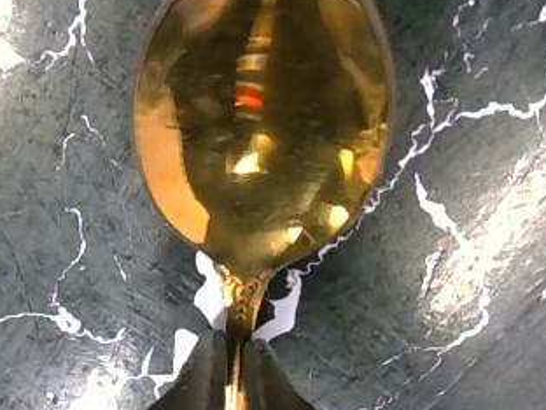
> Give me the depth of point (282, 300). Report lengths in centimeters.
around 14.3 centimeters
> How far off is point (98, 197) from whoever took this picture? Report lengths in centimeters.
around 13.5 centimeters
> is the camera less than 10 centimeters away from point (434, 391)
no
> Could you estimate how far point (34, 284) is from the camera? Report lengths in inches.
around 5.7 inches
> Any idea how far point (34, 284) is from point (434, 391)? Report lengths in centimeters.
around 9.1 centimeters
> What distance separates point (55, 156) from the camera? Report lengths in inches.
around 5.2 inches
